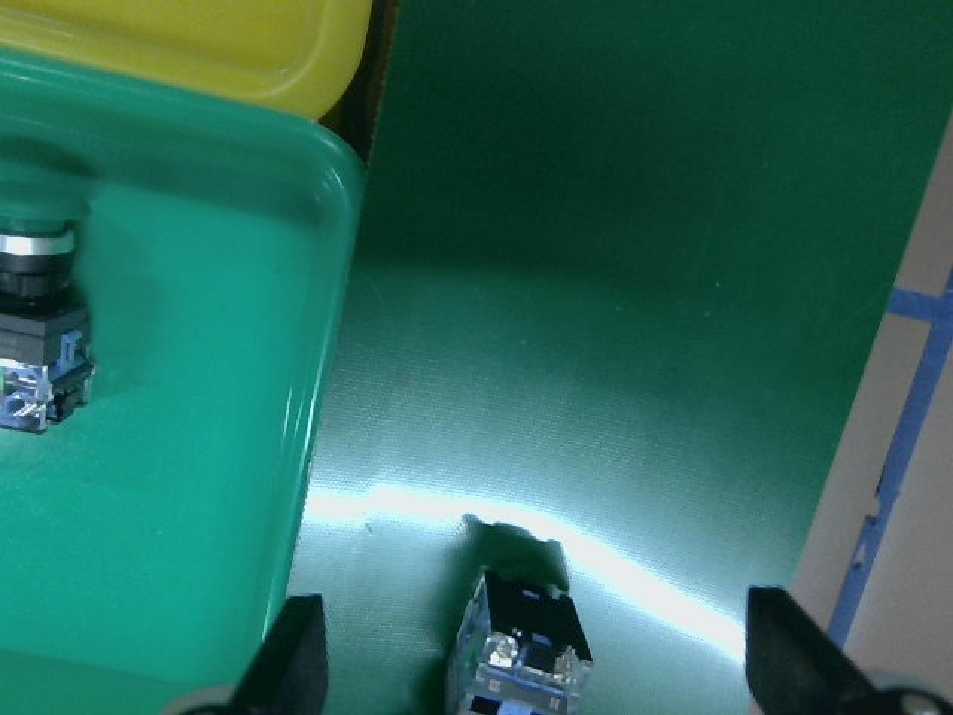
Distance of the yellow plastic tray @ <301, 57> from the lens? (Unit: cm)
About 22.3 centimeters
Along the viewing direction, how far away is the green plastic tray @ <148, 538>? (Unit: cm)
About 27.4 centimeters
